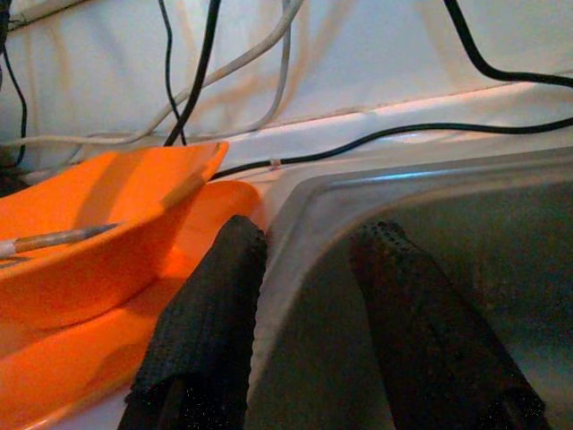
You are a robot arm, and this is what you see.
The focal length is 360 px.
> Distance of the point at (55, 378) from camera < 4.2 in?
No.
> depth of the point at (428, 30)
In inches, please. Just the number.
11.4
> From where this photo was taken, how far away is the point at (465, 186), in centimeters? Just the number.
24.3
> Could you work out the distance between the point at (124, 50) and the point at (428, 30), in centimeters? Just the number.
30.3
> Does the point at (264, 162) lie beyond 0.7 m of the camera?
No.
